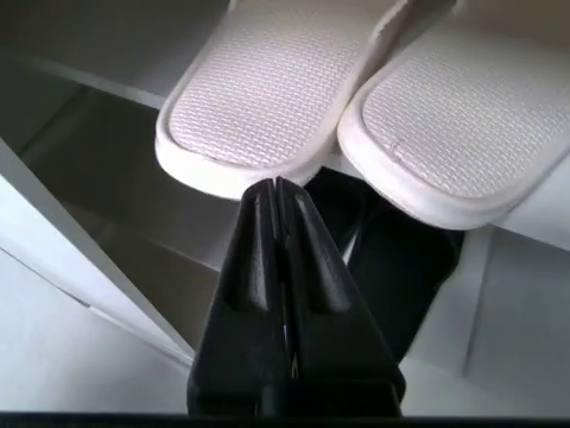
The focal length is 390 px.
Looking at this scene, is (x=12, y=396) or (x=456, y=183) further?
(x=12, y=396)

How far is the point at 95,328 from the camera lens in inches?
29.12

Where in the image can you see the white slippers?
[261, 107]

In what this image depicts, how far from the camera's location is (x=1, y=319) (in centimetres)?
76.4

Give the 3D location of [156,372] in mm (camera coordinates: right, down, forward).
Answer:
(-244, 300, 715)

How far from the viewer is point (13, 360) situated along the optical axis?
0.72 metres

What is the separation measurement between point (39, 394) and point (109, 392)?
13.7 cm

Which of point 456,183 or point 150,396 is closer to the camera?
point 456,183

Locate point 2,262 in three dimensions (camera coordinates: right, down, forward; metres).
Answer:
(-0.645, 0.110, 0.828)

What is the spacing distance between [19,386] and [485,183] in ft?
2.82

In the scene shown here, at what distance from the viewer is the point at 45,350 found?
0.73 meters

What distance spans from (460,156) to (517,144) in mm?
29

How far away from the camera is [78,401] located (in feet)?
2.26

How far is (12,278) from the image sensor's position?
812 millimetres

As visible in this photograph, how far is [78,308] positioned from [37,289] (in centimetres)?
12.0

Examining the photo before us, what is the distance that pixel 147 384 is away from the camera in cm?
70.6

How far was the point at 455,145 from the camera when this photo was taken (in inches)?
7.83
